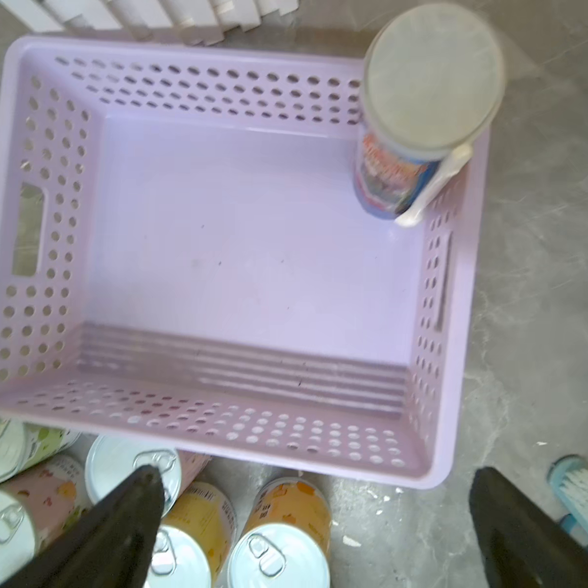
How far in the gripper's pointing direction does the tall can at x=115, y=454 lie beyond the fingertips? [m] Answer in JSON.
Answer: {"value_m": 0.112}
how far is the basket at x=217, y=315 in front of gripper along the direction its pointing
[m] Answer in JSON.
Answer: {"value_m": 0.205}
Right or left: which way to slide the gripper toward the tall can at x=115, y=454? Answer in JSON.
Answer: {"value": "left"}
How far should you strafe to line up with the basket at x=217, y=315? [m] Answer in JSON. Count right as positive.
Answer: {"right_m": -0.089}
